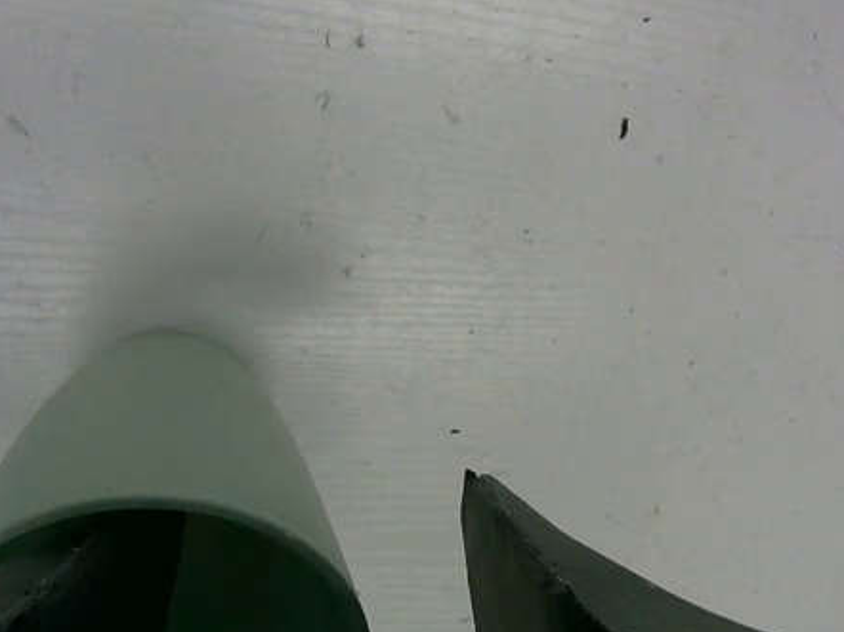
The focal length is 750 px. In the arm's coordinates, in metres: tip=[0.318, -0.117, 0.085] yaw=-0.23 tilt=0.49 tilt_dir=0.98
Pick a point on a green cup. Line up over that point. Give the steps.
Green cup: at (165, 424)
Going straight down, the gripper lands at: (280, 395)
Gap right in the image: about -0.029 m
Gap up in the image: about 0.017 m (measured parallel to the ground, though from here the point appears below the landing spot)
Image right, in the arm's axes = (cos(yaw), sin(yaw)) = (cos(-0.23), sin(-0.23)) = (0.974, -0.228)
Image up, in the arm's axes = (-sin(yaw), cos(yaw)) = (0.228, 0.974)
Move = gap right * image right + gap up * image up = -0.029 * (0.974, -0.228) + 0.017 * (0.228, 0.974) = (-0.024, 0.023) m
Target = tip + move = (0.318, -0.117) + (-0.024, 0.023) = (0.294, -0.094) m
Length of the move = sqrt((-0.024)^2 + 0.023^2) = 0.033 m
Lined up already (within 0.02 m)? 0.033 >= 0.02, so no
